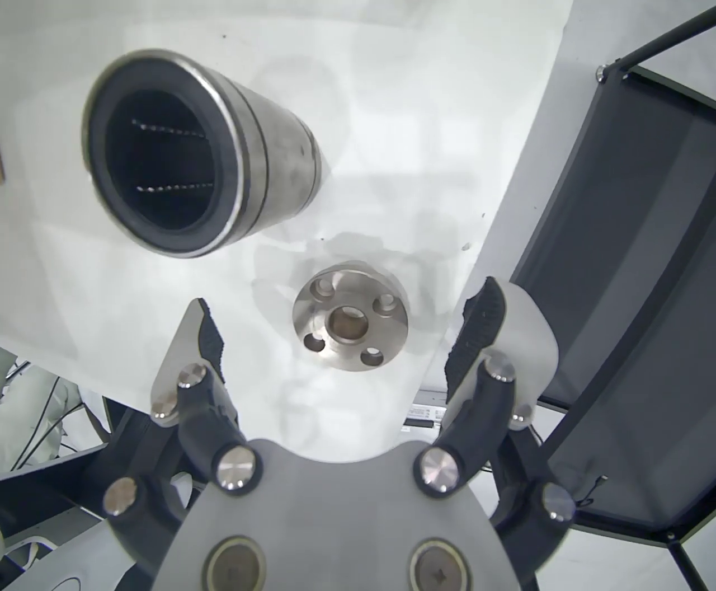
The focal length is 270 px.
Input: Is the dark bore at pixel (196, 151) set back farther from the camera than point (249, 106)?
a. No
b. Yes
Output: b
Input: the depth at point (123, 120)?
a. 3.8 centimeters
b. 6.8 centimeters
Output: b
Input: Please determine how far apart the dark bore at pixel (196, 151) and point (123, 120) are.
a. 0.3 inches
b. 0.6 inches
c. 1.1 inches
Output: c
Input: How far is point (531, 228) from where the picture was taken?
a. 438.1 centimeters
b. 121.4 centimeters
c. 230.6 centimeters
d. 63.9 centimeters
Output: d
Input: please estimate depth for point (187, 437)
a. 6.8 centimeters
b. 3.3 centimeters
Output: a
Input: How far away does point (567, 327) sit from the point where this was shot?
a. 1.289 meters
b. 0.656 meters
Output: b
